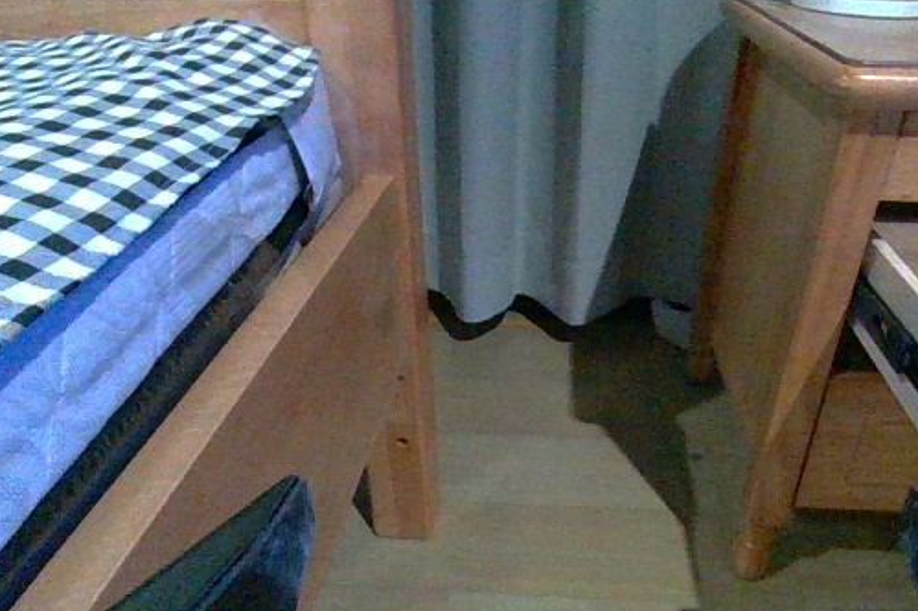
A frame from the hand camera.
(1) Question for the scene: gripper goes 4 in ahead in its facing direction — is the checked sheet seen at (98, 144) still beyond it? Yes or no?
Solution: yes
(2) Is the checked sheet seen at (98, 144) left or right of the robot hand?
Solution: left
